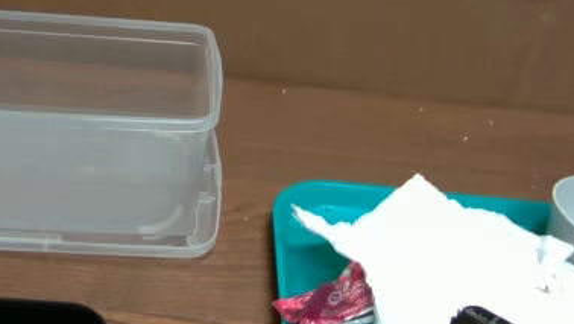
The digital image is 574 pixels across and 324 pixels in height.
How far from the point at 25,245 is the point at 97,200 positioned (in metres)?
0.061

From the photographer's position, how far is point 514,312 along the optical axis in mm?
316

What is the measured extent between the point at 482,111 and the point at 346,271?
1.320ft

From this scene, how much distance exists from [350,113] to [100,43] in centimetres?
28.8

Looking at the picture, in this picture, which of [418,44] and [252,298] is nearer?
[252,298]

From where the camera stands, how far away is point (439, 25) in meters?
0.597

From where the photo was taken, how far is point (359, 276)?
0.305 meters

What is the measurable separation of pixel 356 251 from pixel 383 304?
4.8 cm

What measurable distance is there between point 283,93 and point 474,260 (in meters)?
0.315

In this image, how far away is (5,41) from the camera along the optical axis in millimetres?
408

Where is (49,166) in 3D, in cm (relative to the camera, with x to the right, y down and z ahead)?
(-14.8, 0.3, 29.0)

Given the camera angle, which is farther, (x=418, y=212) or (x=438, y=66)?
(x=438, y=66)

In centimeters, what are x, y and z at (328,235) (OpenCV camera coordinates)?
(2.7, 5.0, 34.5)

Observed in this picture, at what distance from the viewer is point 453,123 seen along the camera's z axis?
0.592m

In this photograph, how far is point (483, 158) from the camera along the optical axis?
530 millimetres

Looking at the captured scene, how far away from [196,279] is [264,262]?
0.051m

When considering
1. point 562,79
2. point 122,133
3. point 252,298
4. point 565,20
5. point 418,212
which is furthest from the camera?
point 562,79

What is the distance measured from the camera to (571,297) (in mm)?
334

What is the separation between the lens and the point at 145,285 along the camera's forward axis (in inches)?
12.12

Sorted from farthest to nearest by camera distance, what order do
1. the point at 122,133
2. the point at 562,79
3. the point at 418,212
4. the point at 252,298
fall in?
the point at 562,79
the point at 418,212
the point at 252,298
the point at 122,133

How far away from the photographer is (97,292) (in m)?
0.296

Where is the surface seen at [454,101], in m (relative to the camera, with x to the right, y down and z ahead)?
(0.207, -0.077, 0.651)

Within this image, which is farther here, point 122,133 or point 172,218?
point 172,218
